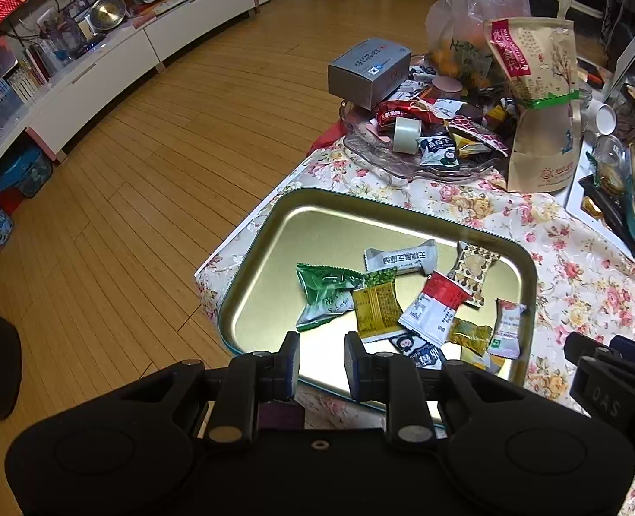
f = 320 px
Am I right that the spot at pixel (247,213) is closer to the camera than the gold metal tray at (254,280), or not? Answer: no
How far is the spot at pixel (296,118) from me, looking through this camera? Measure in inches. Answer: Approximately 37.2 inches.
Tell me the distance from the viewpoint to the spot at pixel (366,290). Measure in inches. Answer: Around 12.4 inches.
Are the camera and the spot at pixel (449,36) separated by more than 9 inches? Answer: yes
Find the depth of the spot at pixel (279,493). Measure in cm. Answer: I'd estimate 4.4 centimetres.
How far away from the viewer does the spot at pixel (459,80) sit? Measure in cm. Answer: The spot at pixel (459,80) sits about 42.6 centimetres away.
